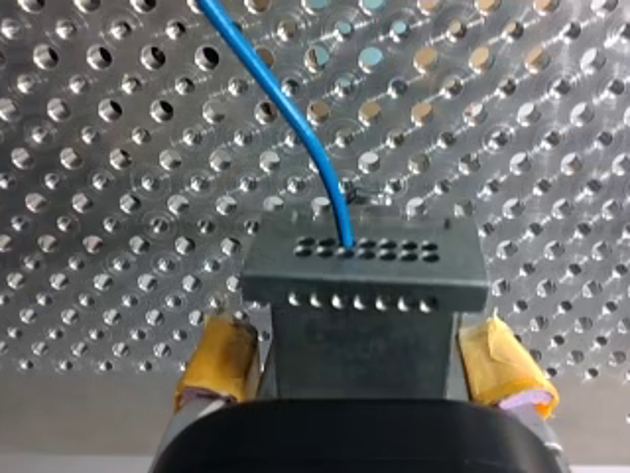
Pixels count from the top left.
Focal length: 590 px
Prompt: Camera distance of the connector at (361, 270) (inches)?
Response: Around 4 inches.

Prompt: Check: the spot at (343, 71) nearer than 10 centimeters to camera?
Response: Nope.

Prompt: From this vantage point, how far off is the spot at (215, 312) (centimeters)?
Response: That's 28 centimeters.

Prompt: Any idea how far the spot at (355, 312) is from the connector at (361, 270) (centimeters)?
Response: roughly 1 centimeter

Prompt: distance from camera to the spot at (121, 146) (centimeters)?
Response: The spot at (121, 146) sits about 25 centimeters away.

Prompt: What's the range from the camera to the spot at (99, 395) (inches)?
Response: Estimated at 13 inches.

